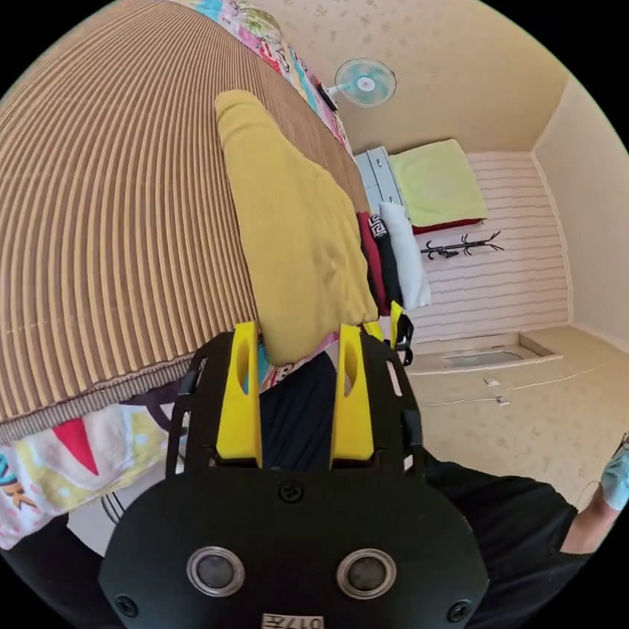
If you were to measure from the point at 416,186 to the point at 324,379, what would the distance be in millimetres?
2146

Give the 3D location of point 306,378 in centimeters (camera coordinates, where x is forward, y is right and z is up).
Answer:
(38.8, -1.5, -12.1)

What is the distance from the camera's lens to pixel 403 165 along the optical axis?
1718mm

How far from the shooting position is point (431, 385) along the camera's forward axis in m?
1.280

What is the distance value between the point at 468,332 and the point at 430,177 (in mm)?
1647

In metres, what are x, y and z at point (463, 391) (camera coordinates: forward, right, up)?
(1.075, 0.946, -0.464)

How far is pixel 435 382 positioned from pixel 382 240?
1.168 m

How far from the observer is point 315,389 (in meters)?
0.384

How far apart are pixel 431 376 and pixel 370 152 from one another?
82.51 inches

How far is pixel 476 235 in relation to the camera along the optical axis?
1726 millimetres

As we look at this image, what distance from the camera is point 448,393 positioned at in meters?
1.125

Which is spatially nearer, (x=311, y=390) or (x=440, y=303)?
(x=311, y=390)

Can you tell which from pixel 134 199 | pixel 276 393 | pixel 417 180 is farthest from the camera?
pixel 417 180

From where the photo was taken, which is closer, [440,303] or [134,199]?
[134,199]

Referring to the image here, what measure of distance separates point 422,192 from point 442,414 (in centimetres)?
189.7

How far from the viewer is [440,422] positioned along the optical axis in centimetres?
88.6

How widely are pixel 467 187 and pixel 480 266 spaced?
82.0 centimetres

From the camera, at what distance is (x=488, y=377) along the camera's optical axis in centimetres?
112.4

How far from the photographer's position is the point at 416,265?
1.965ft

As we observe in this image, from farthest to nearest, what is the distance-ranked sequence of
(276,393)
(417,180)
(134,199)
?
1. (417,180)
2. (276,393)
3. (134,199)

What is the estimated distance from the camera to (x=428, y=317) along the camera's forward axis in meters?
2.136

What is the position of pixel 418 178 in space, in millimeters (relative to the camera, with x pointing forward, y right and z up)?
(1689, 1028, 1337)
